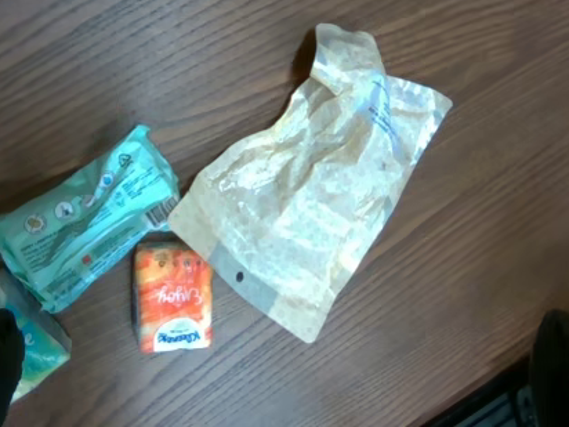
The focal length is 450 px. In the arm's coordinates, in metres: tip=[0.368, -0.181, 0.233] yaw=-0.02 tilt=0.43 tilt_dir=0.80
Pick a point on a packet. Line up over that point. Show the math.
Packet: at (72, 232)
Going straight down, the gripper lands at: (153, 183)
Gap right in the image ≈ -0.052 m
Gap up in the image ≈ -0.028 m
Image right, in the arm's axes = (cos(yaw), sin(yaw)) = (cos(-0.02), sin(-0.02)) = (1.000, -0.020)
Image up, in the arm's axes = (-sin(yaw), cos(yaw)) = (0.020, 1.000)
Move = gap right × image right + gap up × image up = -0.052 × (1.000, -0.020) + (-0.028) × (0.020, 1.000) = (-0.053, -0.027) m
Target = tip + move = (0.368, -0.181) + (-0.053, -0.027) = (0.315, -0.208) m
Length of the move = √((-0.053)² + (-0.027)²) = 0.059 m
Lined up to begin with (within 0.02 m)? 0.059 ≥ 0.02, so no
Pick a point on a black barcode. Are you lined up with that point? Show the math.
Black barcode: at (158, 214)
Going straight down, the gripper lands at: (153, 183)
Gap right in the image ≈ 0.001 m
Gap up in the image ≈ -0.020 m
Image right, in the arm's axes = (cos(yaw), sin(yaw)) = (cos(-0.02), sin(-0.02)) = (1.000, -0.020)
Image up, in the arm's axes = (-sin(yaw), cos(yaw)) = (0.020, 1.000)
Move = gap right × image right + gap up × image up = 0.001 × (1.000, -0.020) + (-0.020) × (0.020, 1.000) = (0.001, -0.020) m
Target = tip + move = (0.368, -0.181) + (0.001, -0.020) = (0.369, -0.201) m
Length of the move = √(0.001² + (-0.020)²) = 0.02002 m
Lined up (within 0.02 m)? 0.02002 ≥ 0.02, so no
